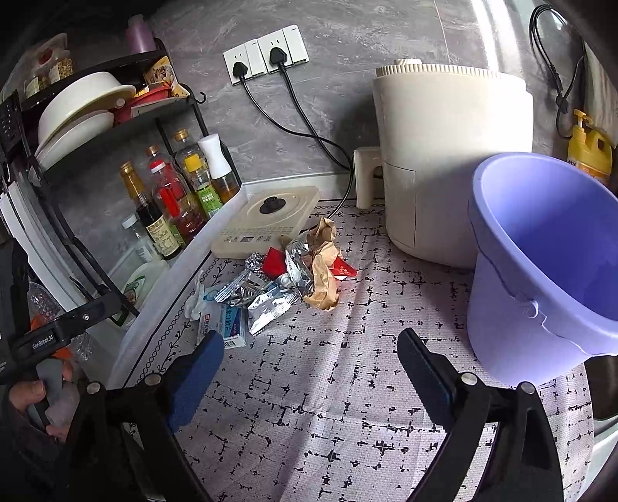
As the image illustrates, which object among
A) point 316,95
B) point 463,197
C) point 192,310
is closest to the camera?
point 463,197

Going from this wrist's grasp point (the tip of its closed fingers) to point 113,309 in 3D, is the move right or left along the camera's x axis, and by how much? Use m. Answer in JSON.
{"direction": "left", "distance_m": 0.163}

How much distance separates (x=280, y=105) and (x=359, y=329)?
0.446 m

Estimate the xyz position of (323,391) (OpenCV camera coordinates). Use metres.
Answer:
(0.015, 0.128, 0.215)

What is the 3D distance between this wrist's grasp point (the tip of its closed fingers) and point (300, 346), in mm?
147

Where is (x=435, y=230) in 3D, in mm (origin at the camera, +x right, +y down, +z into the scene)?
(154, -42, 257)

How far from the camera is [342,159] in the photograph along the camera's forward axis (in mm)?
460

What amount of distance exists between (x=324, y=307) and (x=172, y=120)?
61.7cm

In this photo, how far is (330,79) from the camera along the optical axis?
0.344m

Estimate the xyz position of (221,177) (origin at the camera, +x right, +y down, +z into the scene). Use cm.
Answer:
(-20.3, -20.3, 49.6)

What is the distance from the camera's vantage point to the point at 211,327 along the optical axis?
0.931 feet

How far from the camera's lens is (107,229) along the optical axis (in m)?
0.411

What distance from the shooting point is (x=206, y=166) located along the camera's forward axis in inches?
18.53

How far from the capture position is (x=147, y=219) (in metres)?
0.426

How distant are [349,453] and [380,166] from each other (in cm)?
38.8

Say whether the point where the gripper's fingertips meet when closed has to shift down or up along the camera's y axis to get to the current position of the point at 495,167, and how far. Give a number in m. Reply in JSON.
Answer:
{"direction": "up", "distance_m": 0.119}

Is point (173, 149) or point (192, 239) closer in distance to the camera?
point (192, 239)

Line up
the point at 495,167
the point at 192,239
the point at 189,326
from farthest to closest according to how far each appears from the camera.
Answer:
the point at 192,239 > the point at 189,326 > the point at 495,167

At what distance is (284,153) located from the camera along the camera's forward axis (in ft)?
1.603

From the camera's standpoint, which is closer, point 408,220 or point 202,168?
point 408,220

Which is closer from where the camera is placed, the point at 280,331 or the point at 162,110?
the point at 280,331

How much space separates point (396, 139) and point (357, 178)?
14.5 cm

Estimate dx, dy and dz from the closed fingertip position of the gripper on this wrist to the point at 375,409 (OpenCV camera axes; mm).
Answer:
(62, 101, 60)

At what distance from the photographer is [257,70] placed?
347mm

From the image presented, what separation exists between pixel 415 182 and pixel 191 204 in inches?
16.93

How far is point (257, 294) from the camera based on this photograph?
28.2 cm

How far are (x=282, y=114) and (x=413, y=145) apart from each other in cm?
33.0
